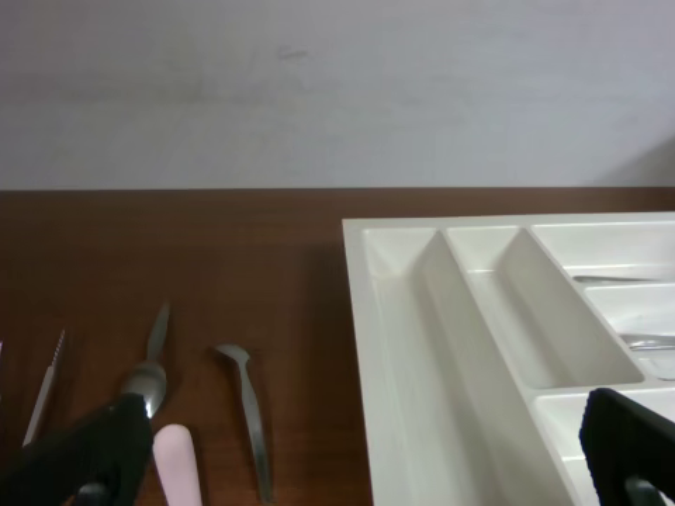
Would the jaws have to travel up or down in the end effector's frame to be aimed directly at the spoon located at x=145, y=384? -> down
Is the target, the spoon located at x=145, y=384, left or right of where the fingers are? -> left
